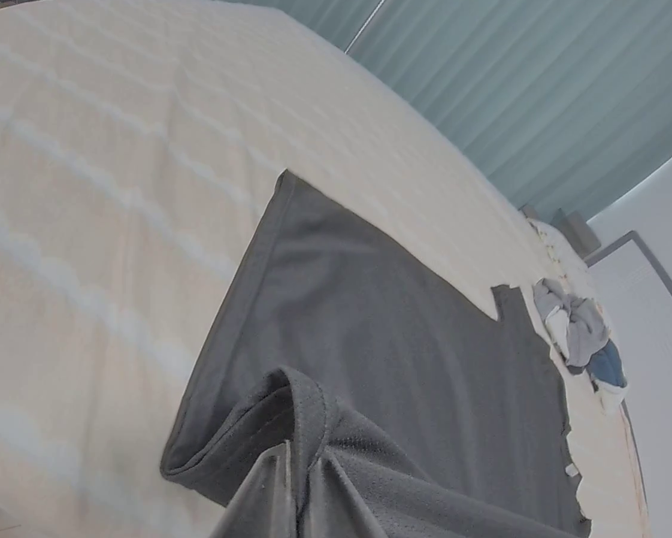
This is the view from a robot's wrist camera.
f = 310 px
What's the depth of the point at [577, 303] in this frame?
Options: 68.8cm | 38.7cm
68.8cm
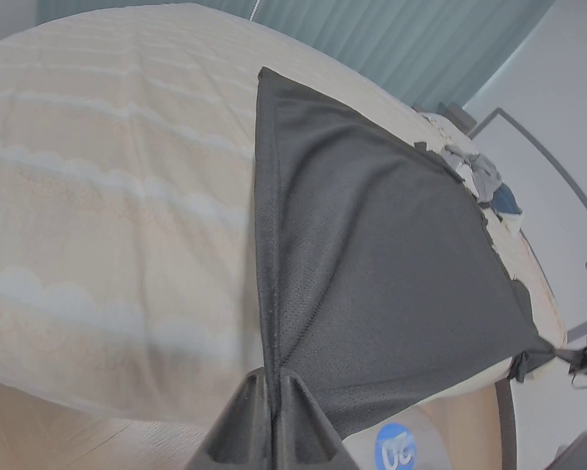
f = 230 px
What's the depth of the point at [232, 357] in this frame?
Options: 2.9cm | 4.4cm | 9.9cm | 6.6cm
9.9cm
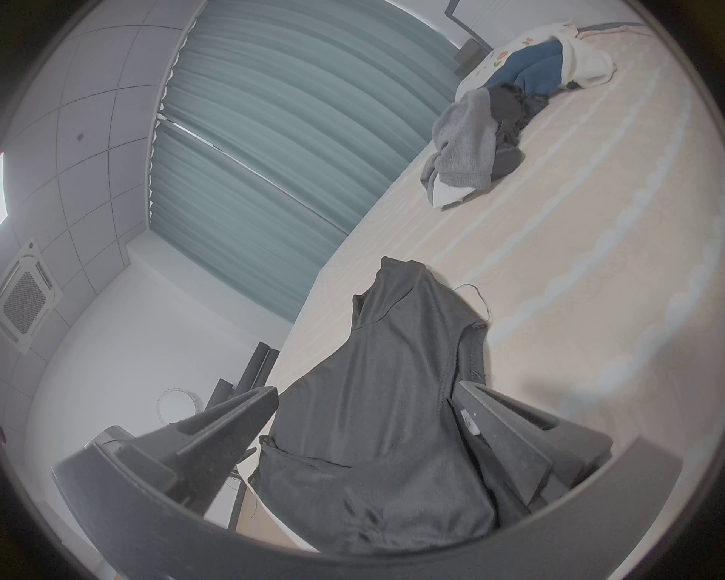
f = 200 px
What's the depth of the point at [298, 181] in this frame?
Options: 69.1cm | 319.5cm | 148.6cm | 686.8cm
148.6cm
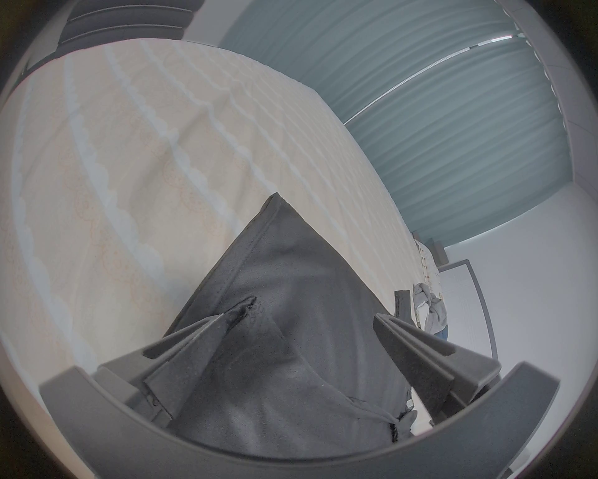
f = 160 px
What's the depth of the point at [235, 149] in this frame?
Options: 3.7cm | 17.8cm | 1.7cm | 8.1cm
17.8cm
